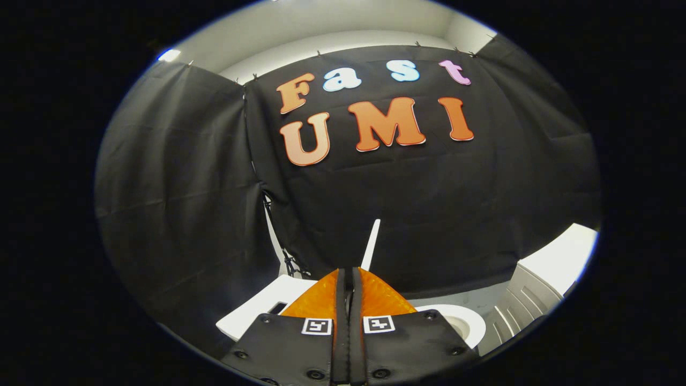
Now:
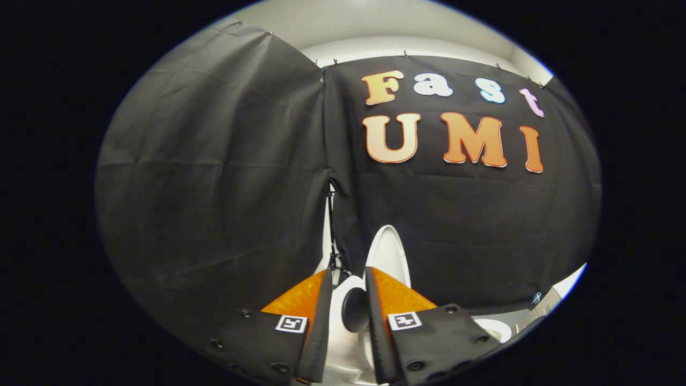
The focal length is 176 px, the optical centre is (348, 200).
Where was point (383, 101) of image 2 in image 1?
[295, 107]
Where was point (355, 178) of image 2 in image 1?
[286, 185]
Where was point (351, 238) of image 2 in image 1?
[300, 241]
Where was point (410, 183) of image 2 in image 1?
[332, 180]
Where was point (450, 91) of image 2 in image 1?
[359, 81]
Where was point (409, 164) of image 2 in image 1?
[327, 162]
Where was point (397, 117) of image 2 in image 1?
[308, 119]
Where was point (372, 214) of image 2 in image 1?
[308, 215]
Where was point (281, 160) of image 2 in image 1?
[212, 184]
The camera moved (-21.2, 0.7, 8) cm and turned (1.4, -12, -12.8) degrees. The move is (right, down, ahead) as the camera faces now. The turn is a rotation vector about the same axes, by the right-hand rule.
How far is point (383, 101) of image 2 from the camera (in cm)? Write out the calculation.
Match in image 1: (295, 107)
Lens distortion: too large to triangulate
Estimated depth ≈ 97.7 cm
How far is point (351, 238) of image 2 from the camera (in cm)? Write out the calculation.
Match in image 1: (300, 241)
Lens distortion: too large to triangulate
Estimated depth ≈ 132.7 cm
